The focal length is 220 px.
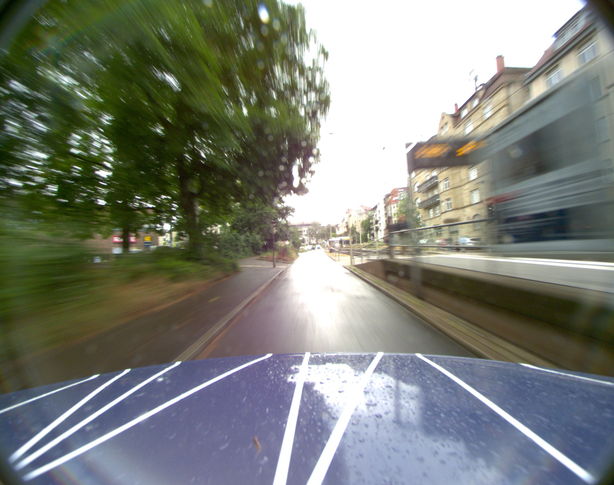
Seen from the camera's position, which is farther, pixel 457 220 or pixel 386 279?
pixel 457 220

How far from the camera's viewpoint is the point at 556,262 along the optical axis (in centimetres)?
232

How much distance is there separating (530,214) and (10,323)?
7.37 metres

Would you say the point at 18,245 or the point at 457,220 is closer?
the point at 18,245

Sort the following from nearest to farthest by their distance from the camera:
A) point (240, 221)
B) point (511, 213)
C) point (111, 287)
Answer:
1. point (511, 213)
2. point (111, 287)
3. point (240, 221)

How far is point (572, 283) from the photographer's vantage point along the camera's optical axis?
2.89 m

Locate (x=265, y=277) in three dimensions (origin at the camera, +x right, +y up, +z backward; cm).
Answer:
(-212, -161, -1070)

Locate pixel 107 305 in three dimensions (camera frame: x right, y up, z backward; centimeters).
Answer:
(-416, -126, -448)

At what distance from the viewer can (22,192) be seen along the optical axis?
465 inches

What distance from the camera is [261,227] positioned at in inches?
1053

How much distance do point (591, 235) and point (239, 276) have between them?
36.5ft

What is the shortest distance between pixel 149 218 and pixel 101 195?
474 centimetres

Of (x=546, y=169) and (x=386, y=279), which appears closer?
(x=546, y=169)

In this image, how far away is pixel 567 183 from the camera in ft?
7.21

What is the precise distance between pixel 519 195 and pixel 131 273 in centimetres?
826

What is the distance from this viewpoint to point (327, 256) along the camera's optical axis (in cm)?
2514

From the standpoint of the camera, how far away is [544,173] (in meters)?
2.38

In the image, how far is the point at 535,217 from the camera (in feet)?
8.32

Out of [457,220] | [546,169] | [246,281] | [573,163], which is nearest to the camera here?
[573,163]

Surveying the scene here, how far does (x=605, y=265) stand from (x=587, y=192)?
70 centimetres

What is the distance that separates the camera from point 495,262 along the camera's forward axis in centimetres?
309

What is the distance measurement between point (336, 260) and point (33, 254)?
16.8 meters

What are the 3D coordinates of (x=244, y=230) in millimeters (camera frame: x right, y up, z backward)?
(-9284, 2110, -31315)
